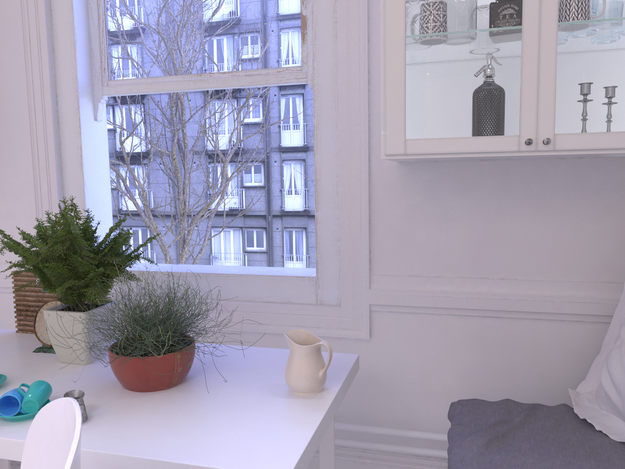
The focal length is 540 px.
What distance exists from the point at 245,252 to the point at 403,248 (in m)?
3.94

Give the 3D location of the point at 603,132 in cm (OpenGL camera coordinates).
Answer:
(74, 26, -138)

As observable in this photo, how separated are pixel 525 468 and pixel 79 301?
1.36 meters

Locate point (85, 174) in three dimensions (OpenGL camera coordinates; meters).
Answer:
(-0.97, 0.25, -2.32)

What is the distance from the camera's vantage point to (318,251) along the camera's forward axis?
207 centimetres

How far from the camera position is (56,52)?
7.48 feet

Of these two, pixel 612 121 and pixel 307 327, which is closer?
pixel 612 121

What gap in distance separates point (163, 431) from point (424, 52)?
1.17 meters

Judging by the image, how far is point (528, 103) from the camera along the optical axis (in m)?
1.42

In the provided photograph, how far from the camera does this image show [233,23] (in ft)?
7.13

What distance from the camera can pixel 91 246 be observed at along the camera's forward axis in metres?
1.73

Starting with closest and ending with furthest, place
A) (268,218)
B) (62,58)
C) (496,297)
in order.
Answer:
(496,297) → (62,58) → (268,218)

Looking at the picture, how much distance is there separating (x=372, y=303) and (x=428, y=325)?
212 millimetres

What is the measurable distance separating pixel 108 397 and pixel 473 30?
1.37 m

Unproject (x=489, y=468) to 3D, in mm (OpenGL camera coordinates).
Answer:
(422, -559, -1293)

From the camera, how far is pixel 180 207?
13.3 feet

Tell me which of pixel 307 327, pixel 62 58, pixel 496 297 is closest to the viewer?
pixel 496 297

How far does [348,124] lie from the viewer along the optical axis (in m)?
1.94

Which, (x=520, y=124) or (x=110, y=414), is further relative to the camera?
(x=520, y=124)

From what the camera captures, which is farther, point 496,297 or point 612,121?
point 496,297

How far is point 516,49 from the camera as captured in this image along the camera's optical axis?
1412mm

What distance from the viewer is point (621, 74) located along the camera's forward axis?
1.35 m

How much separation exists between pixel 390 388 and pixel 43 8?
2.06 metres
